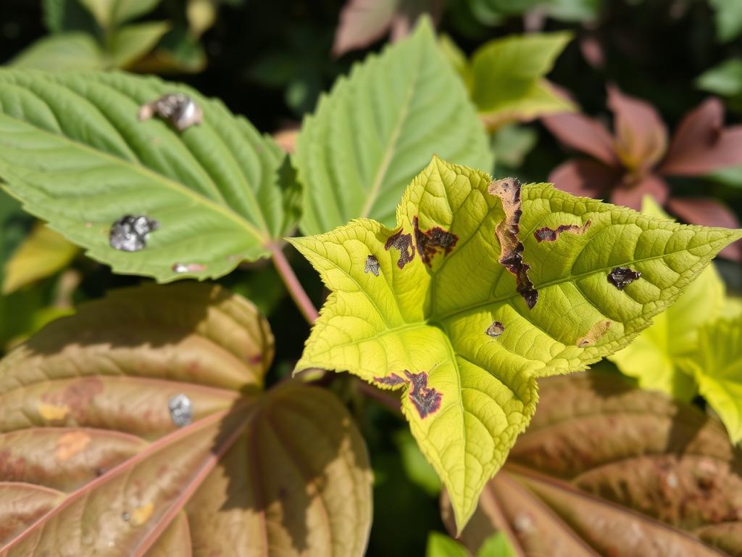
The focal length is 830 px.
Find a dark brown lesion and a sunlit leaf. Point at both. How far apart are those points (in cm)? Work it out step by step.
Dark brown lesion: at (512, 236), depth ≈ 13.0 cm
Sunlit leaf: at (384, 133), depth ≈ 17.6 cm
Gap across the image ≈ 3.1 cm
Depth gap = 17.6 - 13.0 = 4.6 cm
Straight-line distance = √(gap across the image² + depth gap²) = √(3.1² + 4.6²) = 5.5 cm
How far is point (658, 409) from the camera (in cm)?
15.6
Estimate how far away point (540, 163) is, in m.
0.22
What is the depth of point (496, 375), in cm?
12.9
